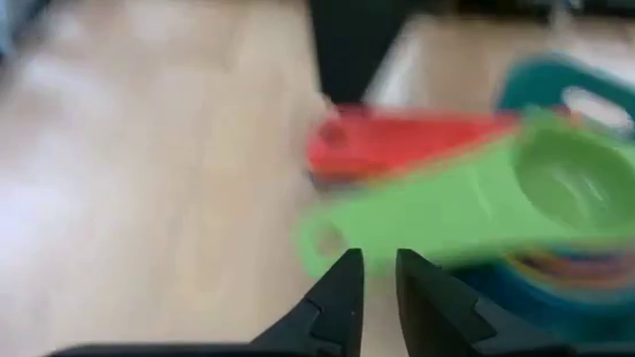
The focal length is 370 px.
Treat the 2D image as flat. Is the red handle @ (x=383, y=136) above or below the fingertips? above
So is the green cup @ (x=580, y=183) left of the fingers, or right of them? right
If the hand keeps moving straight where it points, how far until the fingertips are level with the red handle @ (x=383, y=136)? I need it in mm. around 41 mm
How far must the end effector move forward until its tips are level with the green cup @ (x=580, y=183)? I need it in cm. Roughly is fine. around 3 cm
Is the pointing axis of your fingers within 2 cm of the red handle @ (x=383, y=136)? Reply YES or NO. NO
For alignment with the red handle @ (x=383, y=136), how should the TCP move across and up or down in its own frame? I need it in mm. right: 2 mm, up: 32 mm
